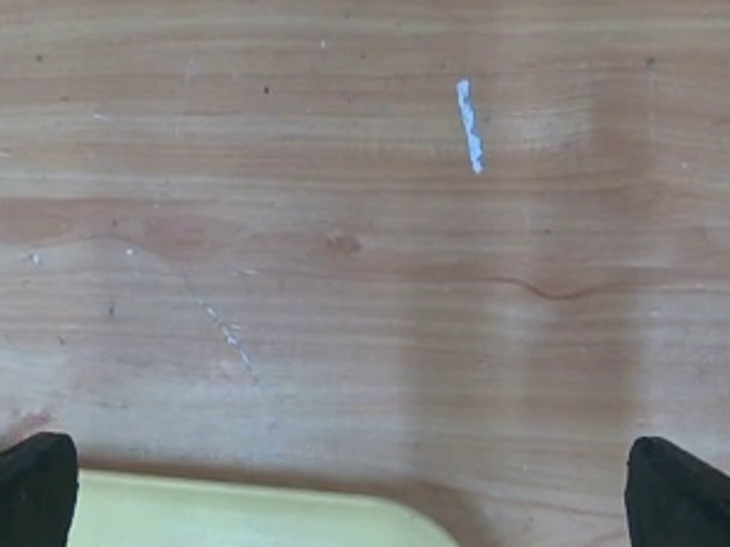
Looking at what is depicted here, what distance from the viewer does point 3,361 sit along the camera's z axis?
0.28 meters

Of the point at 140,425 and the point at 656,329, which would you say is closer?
the point at 656,329

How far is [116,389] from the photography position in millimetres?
273

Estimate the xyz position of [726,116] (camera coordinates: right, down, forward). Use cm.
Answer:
(9.6, -4.2, 24.8)

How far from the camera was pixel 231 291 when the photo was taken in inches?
10.58

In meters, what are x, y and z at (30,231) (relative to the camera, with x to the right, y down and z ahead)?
(-0.099, -0.012, 0.281)

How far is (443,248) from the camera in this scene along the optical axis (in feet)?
0.85

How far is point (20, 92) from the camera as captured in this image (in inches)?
11.17

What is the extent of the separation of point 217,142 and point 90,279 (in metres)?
0.06

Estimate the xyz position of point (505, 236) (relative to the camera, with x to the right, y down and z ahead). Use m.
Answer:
(0.038, -0.010, 0.256)

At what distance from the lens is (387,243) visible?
0.26 m

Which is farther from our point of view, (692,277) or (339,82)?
(339,82)

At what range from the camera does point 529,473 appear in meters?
0.25

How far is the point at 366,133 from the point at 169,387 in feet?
0.30

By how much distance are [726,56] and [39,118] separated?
0.20 meters

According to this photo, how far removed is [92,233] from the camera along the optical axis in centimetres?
27.7

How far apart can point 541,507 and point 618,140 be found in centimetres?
10.2

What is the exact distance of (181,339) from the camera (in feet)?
0.89

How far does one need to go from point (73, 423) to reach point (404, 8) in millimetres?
153

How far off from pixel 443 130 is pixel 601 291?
0.06 meters
